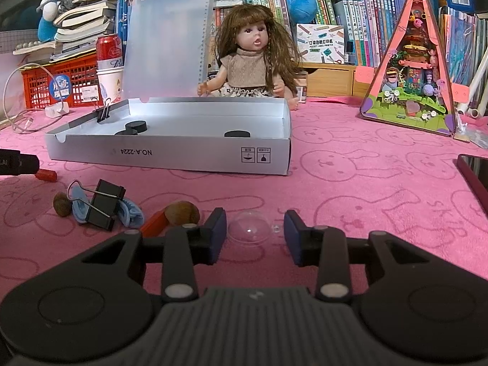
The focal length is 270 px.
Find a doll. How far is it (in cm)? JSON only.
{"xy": [255, 49], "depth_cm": 52.7}
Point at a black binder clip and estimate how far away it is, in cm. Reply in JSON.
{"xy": [103, 207], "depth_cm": 16.2}
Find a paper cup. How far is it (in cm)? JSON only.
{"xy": [109, 78], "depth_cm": 55.6}
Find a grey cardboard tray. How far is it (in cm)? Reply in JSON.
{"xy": [196, 138], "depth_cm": 24.0}
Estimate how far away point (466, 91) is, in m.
0.36
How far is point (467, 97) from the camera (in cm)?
36.7
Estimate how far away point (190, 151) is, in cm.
24.6
